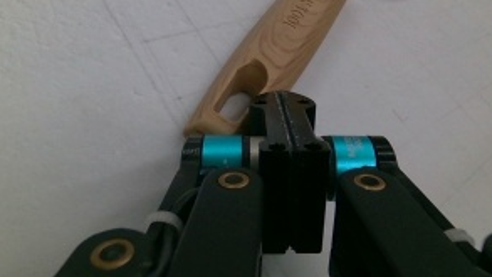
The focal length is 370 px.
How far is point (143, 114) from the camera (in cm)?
10.7
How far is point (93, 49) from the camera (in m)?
0.113
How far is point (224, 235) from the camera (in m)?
0.055
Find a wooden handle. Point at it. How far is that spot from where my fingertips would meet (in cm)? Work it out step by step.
Where the fingertips would meet: at (274, 131), depth: about 11.4 cm
Wooden handle: at (264, 67), depth: about 10.3 cm
Forward = object depth - fingertip depth = 10.3 - 11.4 = -1.1 cm
Right of the fingertips: about -0.4 cm
Down from the fingertips: about -1.9 cm
Total distance = sqrt(forward^2 + right^2 + down^2) = sqrt((-1.1)^2 + (-0.4)^2 + (-1.9)^2) = 2.2 cm
